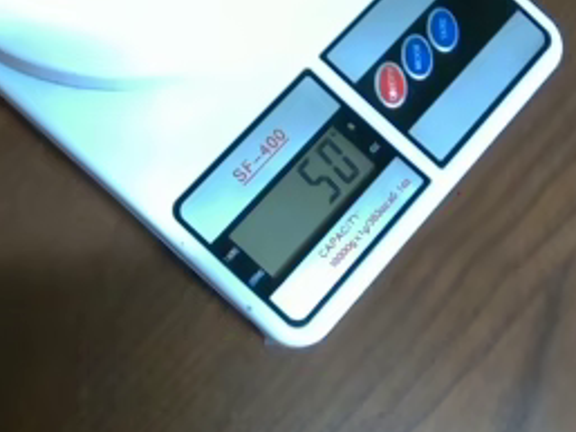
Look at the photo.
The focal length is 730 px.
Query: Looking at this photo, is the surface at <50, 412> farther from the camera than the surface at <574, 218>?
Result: no
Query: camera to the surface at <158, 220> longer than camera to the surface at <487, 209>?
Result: no
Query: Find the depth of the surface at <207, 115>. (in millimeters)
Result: Somewhere near 234 millimeters.
